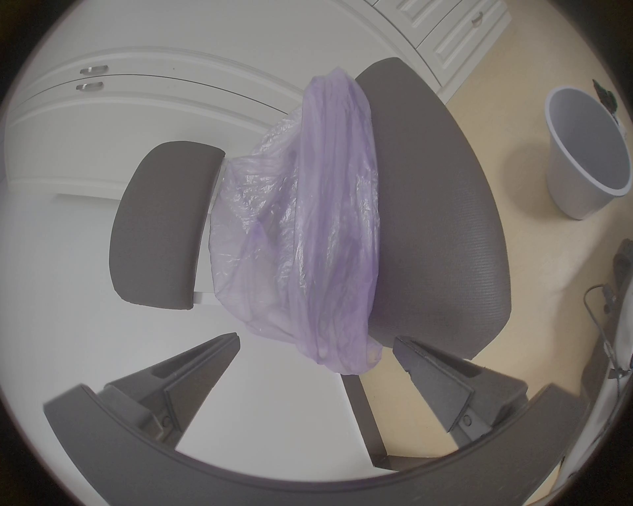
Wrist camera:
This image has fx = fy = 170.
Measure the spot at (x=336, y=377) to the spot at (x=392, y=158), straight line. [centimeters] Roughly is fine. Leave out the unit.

74

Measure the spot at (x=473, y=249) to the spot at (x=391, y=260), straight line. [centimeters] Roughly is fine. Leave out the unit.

6

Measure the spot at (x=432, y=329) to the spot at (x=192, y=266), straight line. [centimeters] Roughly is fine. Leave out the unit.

37

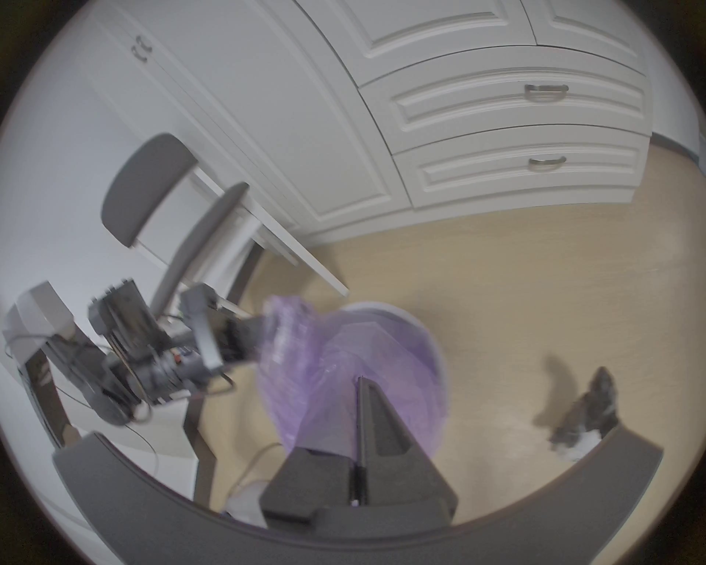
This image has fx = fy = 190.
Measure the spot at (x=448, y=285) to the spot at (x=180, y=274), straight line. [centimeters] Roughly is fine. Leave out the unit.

61

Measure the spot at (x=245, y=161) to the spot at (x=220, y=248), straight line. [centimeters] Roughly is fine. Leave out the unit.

38

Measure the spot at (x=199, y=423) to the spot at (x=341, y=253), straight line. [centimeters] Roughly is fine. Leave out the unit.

116

